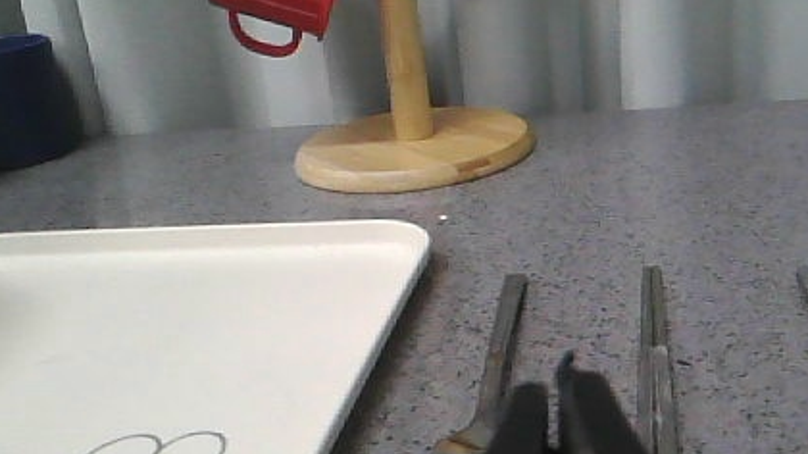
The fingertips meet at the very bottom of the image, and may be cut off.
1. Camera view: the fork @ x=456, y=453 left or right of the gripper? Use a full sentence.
The fork @ x=456, y=453 lies to the gripper's left.
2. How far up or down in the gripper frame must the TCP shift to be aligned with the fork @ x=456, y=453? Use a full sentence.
In the tool frame, the fork @ x=456, y=453's up/down displacement from the approach line is 9.7 cm down.
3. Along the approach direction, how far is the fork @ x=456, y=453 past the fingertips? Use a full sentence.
For the fingertips to be even with the fork @ x=456, y=453, the arm must advance 13.3 cm.
